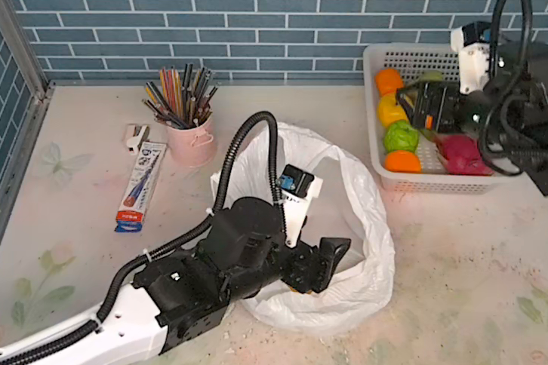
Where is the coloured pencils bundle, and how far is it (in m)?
(171, 95), 1.030 m
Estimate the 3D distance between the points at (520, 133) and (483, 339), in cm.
43.5
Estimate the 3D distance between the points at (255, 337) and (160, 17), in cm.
65.1
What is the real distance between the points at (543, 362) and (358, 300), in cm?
30.8
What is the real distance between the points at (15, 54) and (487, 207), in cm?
100.6
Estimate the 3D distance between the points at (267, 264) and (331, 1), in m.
0.630
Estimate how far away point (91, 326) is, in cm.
49.8
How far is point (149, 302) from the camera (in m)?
0.540
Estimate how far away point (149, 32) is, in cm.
116.9
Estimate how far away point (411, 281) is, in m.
0.942
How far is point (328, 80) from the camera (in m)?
1.286
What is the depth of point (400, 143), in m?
1.060
